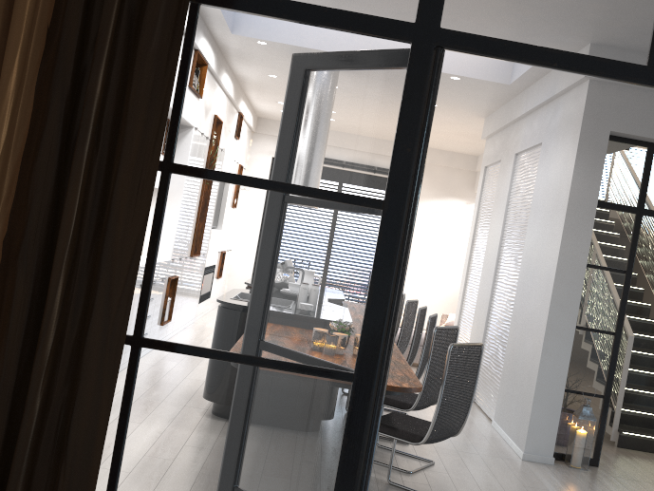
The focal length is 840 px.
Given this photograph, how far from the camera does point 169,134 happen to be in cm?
245

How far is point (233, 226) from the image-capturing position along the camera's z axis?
246 centimetres

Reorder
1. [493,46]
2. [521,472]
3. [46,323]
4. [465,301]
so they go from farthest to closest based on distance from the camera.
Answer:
1. [465,301]
2. [521,472]
3. [493,46]
4. [46,323]

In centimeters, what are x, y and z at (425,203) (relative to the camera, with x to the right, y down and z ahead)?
(177, -75, 1500)

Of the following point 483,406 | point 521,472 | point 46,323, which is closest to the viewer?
point 46,323

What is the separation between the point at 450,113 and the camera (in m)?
11.0

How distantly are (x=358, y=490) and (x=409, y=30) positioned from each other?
135 centimetres

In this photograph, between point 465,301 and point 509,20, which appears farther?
point 465,301

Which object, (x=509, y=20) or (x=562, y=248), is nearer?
(x=509, y=20)

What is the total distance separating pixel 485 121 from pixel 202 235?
8.88 meters

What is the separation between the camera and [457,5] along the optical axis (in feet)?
8.05

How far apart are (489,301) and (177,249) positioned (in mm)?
6902

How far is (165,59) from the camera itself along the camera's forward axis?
6.87ft

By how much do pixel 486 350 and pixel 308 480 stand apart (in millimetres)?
6595

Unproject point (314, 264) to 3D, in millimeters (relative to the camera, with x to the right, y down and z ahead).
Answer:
(-36, 56, 2464)

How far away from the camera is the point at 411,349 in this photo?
725cm

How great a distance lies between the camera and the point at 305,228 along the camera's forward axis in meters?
2.46

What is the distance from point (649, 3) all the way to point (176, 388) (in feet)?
5.89

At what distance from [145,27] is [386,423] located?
345 cm

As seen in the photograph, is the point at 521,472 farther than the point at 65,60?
Yes

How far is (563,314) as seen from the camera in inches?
262

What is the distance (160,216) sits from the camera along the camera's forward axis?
2454 millimetres

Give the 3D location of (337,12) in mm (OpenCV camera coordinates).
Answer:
(31, -675, 2443)
